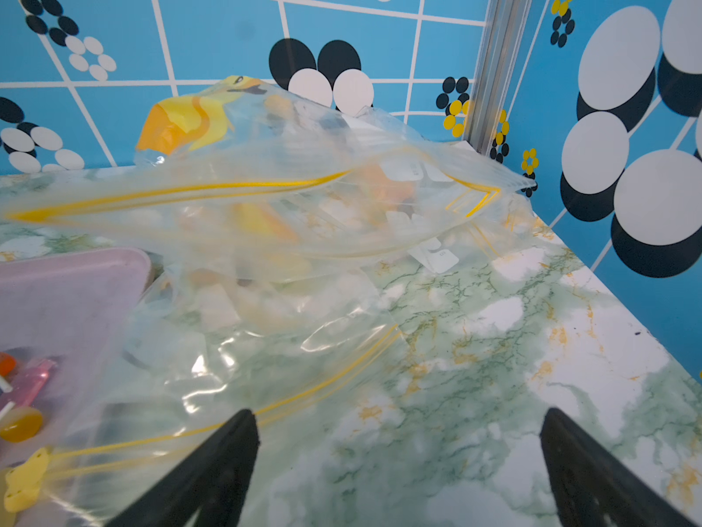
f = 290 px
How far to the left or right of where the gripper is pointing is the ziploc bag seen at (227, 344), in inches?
From here, 4.3 in left.
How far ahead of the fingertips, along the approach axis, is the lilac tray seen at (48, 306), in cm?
About 10.2 cm, forward only.
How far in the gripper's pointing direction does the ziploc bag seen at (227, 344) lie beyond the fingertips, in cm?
I'd say 8.7 cm.
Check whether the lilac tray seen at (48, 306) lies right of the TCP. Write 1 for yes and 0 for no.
0
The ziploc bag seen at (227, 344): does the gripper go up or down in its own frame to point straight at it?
In gripper coordinates, pointing straight at the ziploc bag seen at (227, 344) requires the gripper to move down.
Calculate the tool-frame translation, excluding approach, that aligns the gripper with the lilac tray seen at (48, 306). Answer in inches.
It's 9.3 in left and 1.2 in down in the gripper's frame.
